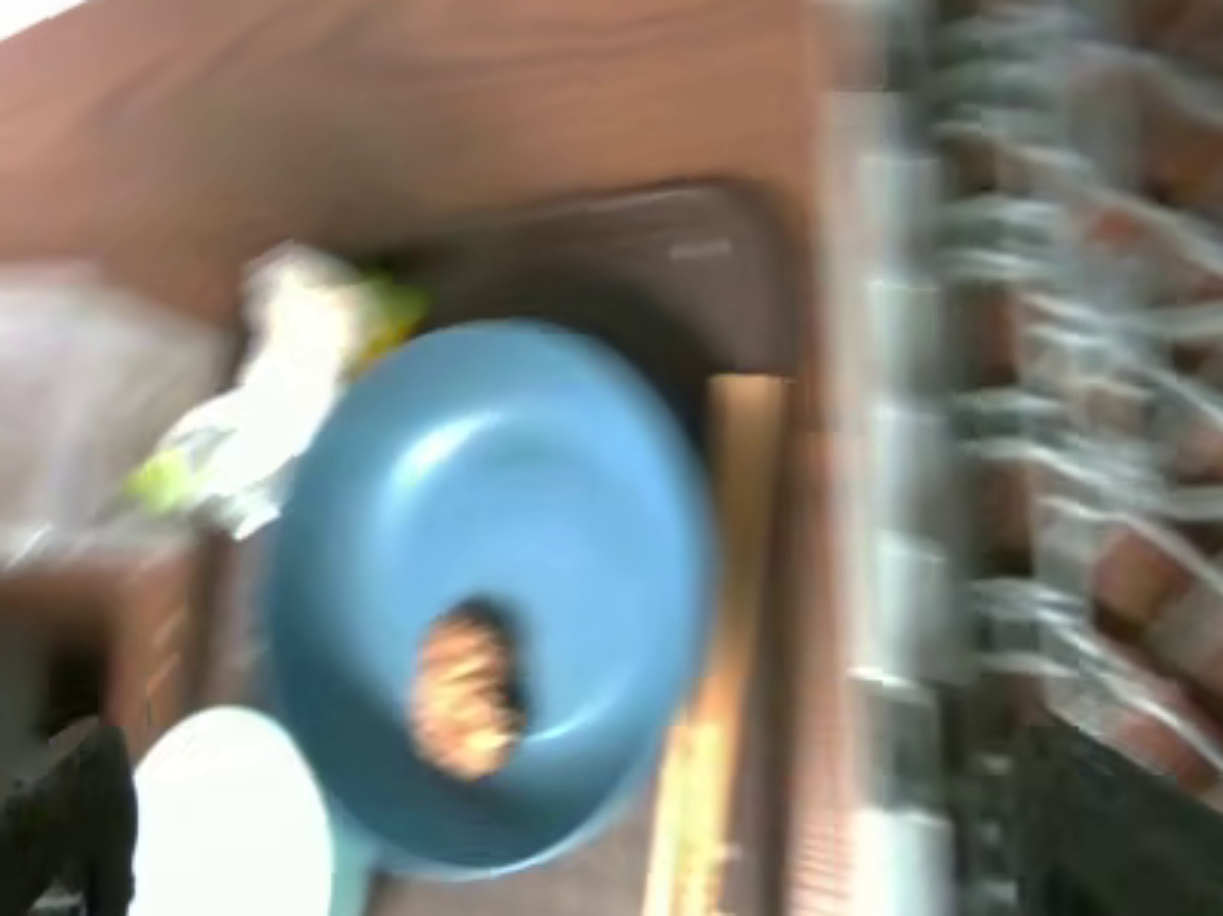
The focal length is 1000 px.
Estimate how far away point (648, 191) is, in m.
0.416
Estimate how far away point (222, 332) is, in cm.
51.8
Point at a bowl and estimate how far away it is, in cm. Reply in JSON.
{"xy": [498, 491], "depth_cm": 41.8}
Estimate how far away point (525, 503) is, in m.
0.411
